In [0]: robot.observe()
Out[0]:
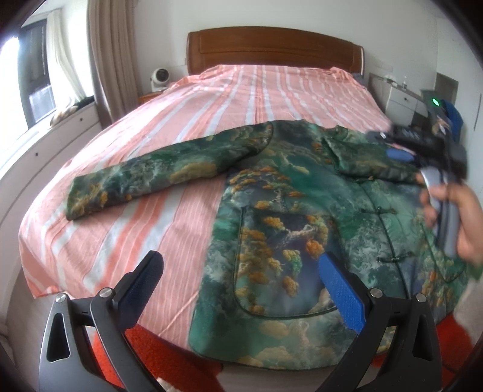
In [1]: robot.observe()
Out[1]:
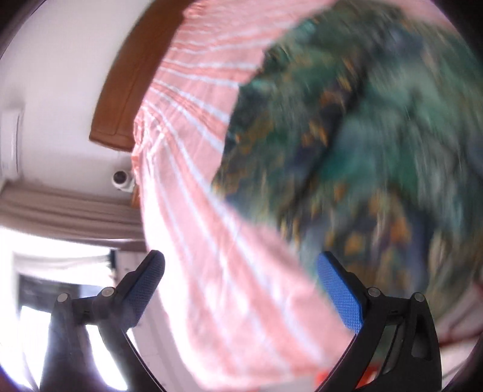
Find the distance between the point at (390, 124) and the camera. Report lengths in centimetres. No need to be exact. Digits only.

18

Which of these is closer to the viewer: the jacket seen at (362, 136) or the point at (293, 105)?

jacket seen at (362, 136)

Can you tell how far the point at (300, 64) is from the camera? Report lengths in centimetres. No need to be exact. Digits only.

28

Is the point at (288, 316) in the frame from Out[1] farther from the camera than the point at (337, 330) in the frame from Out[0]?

yes

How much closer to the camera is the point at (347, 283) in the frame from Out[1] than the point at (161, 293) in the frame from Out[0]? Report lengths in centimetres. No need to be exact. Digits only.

13

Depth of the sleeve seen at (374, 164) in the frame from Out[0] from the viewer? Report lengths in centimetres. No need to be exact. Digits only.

33

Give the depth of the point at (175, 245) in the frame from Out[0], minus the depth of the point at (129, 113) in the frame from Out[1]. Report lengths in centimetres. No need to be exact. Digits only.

-117

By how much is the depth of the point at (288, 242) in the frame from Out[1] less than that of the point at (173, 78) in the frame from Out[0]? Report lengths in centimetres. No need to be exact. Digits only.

147

